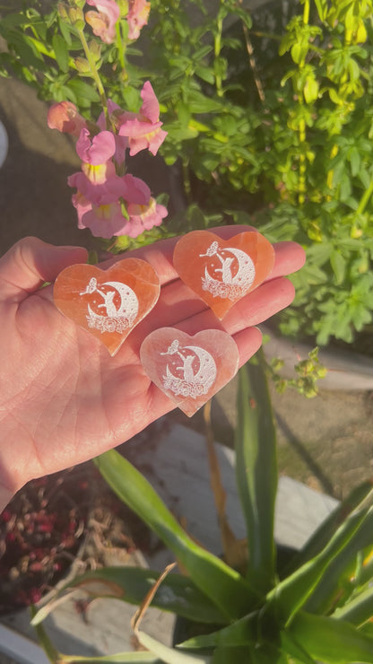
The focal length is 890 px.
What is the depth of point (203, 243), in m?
0.562
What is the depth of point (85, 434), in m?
0.558
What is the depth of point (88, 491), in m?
0.747
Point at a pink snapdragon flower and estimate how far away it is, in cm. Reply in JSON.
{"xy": [108, 203], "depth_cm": 53.1}
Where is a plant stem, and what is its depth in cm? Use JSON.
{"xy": [94, 73], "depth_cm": 49.0}
